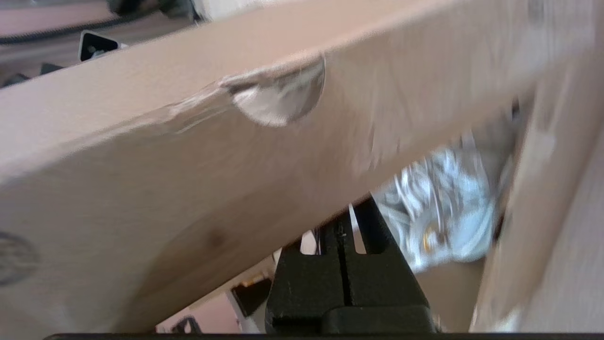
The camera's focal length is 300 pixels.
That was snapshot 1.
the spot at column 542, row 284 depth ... 0.345 m.
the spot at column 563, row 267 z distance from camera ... 0.316 m.
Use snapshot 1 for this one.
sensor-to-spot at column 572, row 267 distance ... 0.308 m.
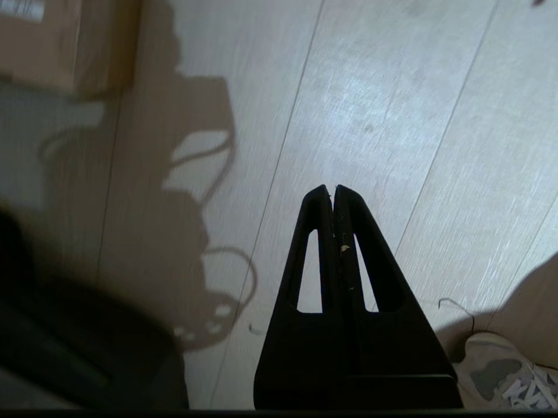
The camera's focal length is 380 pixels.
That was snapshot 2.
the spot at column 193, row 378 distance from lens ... 0.630 m.
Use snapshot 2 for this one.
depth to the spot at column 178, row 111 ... 0.475 m.
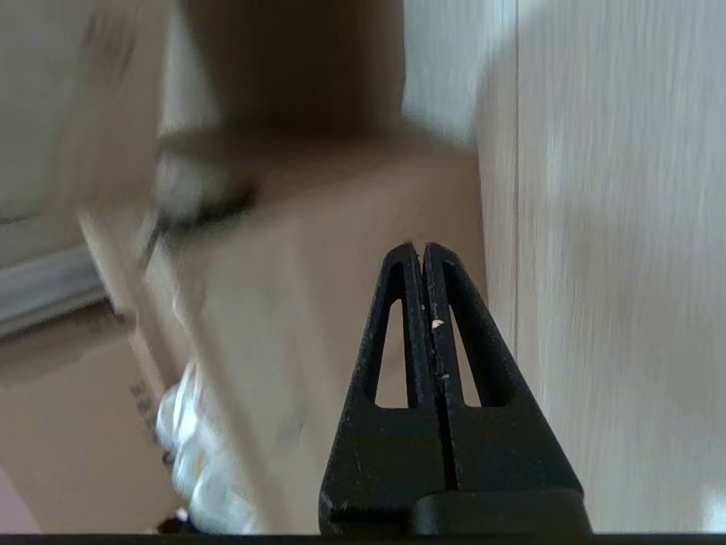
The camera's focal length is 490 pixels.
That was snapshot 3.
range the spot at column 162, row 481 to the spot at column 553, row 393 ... 1.238 m.
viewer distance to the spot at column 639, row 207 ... 0.167 m.
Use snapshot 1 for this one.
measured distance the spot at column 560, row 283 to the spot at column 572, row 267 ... 0.029 m.
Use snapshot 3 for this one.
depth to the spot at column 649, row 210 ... 0.165 m.
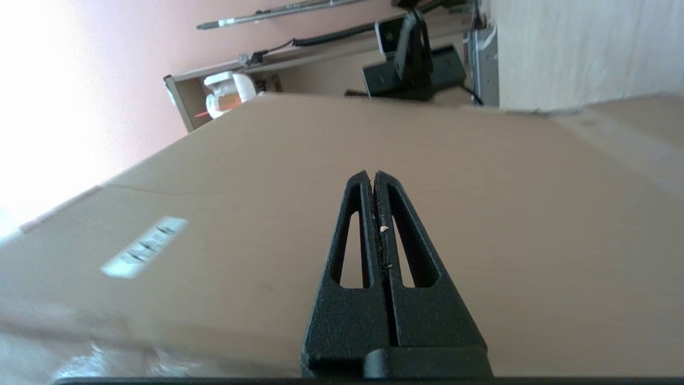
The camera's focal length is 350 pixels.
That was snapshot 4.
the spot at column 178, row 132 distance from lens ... 1.404 m.
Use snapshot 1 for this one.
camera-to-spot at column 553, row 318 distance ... 0.348 m.
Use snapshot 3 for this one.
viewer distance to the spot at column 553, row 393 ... 0.224 m.
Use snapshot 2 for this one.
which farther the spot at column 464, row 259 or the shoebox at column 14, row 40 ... The spot at column 464, row 259.
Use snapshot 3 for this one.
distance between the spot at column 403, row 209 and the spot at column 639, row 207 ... 0.085 m.
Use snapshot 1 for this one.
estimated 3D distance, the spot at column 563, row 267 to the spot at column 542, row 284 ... 0.040 m.
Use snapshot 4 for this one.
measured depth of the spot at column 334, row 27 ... 1.216 m.
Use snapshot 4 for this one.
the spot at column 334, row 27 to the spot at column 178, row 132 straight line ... 0.744 m.
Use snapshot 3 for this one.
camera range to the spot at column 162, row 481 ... 1.217 m.
